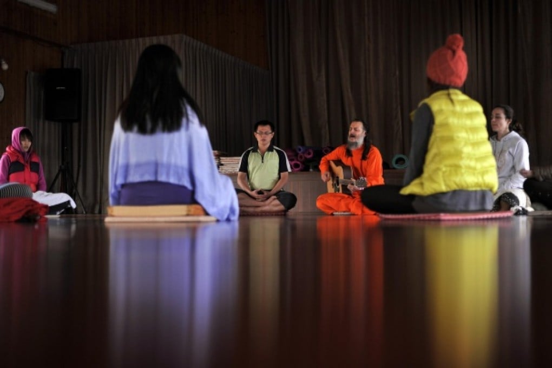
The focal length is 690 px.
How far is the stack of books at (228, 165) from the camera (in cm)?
682.4
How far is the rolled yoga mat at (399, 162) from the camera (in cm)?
689.1
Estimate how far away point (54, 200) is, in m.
5.965
